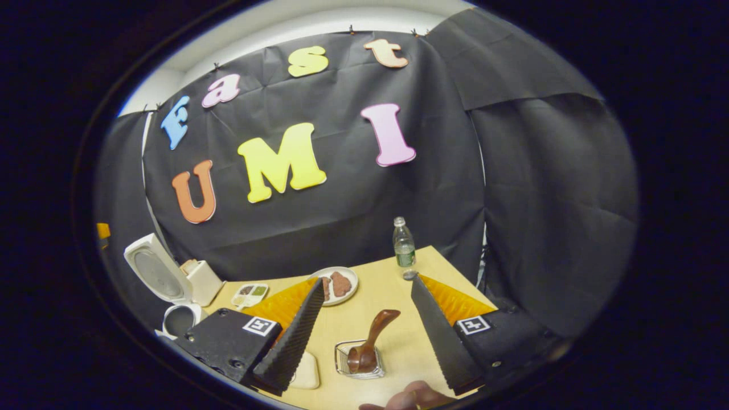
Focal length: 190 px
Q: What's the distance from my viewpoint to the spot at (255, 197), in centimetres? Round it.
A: Approximately 68 centimetres.
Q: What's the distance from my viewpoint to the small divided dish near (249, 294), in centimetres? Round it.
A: Approximately 53 centimetres.
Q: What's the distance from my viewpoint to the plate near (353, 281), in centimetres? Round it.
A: Approximately 56 centimetres.
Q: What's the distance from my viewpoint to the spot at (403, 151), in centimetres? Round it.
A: Approximately 73 centimetres.
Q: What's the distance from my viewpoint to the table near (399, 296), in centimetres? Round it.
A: Approximately 46 centimetres.
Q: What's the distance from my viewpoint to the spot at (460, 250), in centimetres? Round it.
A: Approximately 87 centimetres.
